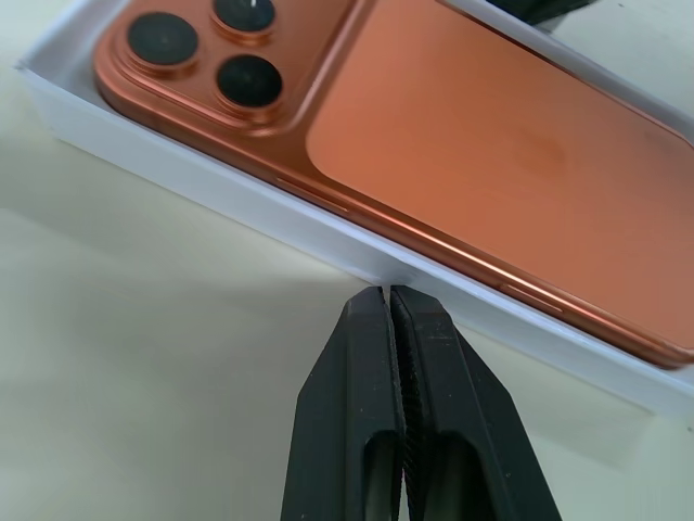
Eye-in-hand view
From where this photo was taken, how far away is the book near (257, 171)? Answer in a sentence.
I can't spot any book.

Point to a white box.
(325, 233)

